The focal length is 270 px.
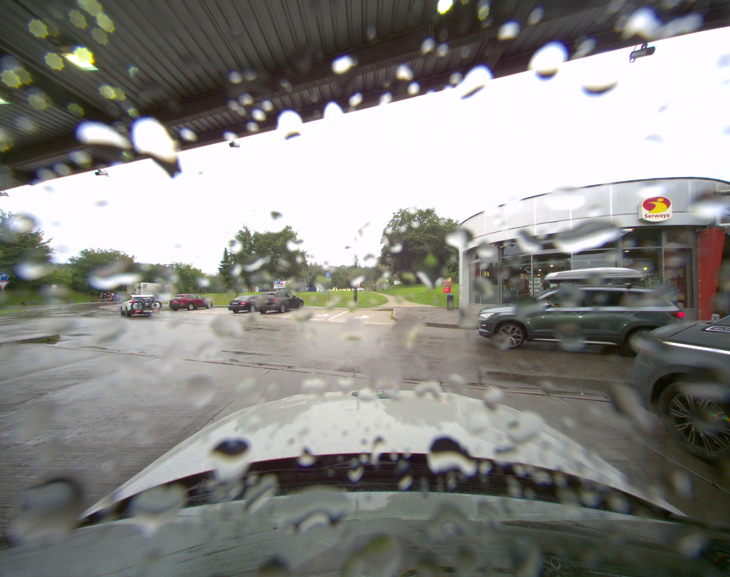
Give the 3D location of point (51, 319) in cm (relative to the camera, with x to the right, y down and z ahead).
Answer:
(-4843, 489, 4150)

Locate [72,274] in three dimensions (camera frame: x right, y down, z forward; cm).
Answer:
(-5571, -224, 5114)

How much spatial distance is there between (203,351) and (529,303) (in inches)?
332

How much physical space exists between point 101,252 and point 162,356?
266 feet

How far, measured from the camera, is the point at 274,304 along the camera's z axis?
1982 centimetres

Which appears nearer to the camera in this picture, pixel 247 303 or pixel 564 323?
pixel 564 323

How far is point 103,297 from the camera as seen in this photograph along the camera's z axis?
51.5 meters

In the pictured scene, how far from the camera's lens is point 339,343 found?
7875 millimetres

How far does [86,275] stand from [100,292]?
5516 mm

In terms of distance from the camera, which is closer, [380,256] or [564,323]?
[564,323]

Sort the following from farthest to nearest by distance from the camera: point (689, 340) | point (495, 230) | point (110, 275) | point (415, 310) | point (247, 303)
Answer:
point (110, 275) → point (247, 303) → point (415, 310) → point (495, 230) → point (689, 340)

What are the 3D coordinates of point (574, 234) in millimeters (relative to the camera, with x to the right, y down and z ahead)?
(8841, -2217, 11795)

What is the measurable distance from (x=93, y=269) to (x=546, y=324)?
74569 millimetres

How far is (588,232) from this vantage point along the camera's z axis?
11405 millimetres

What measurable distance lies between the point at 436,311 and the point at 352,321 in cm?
518

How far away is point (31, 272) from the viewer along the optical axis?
3951 centimetres

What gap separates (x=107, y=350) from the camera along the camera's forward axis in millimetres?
7144

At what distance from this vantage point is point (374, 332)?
9.55 metres

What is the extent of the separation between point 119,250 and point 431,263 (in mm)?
67003

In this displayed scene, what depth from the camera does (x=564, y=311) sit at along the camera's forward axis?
21.4 feet

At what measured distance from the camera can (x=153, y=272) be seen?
7953cm

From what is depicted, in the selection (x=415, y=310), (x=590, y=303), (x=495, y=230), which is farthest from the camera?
(x=415, y=310)
